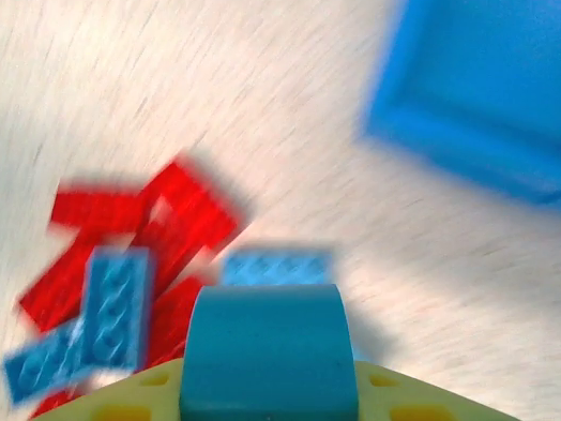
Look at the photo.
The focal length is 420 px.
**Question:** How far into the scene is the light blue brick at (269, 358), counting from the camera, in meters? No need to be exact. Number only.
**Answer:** 0.08

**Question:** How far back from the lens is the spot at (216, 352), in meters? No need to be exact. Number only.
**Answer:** 0.08

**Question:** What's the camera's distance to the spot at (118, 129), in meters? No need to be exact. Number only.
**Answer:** 0.31

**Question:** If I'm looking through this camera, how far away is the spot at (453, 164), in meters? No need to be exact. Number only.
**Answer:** 0.24

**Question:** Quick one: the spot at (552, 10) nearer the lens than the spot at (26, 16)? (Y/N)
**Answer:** Y.

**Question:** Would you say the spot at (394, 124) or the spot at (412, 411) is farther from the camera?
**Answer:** spot at (394, 124)

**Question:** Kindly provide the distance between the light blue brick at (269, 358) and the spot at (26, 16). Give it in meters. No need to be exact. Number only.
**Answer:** 0.40

